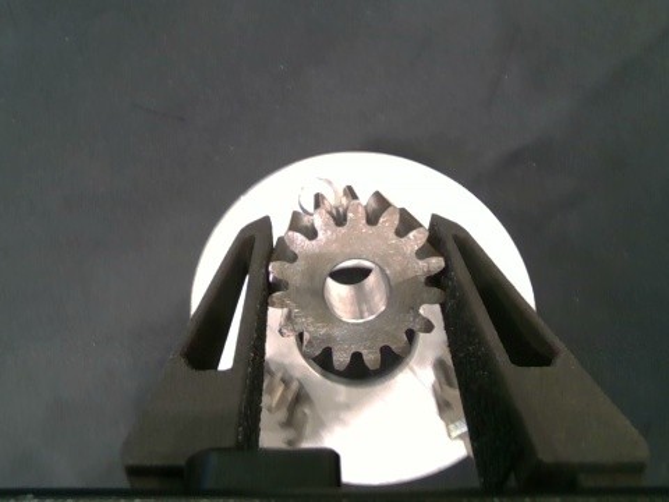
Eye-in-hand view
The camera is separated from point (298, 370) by 7 inches.
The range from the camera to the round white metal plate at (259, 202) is 7 inches.
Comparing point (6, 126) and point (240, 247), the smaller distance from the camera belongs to point (240, 247).
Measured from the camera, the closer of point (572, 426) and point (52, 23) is point (572, 426).
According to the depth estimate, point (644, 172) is 7 inches from the camera.
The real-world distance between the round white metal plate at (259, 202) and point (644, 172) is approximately 6 inches.
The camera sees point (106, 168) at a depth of 8 inches.
